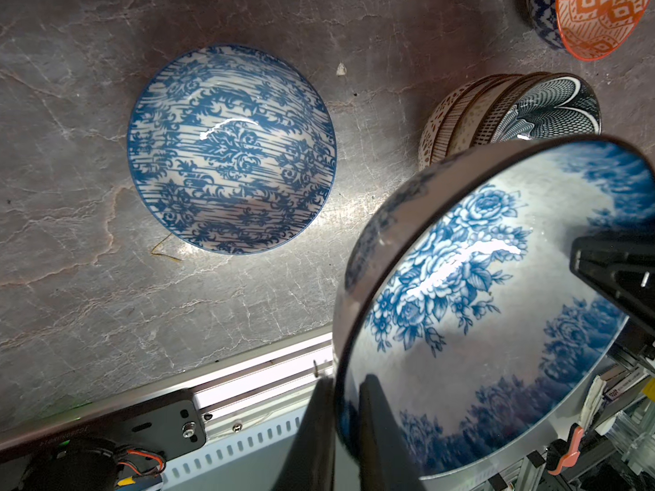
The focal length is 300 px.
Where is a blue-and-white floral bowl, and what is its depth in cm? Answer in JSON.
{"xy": [232, 141], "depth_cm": 22.0}
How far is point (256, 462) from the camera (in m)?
0.358
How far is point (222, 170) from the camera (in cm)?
22.3
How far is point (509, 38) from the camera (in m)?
0.288
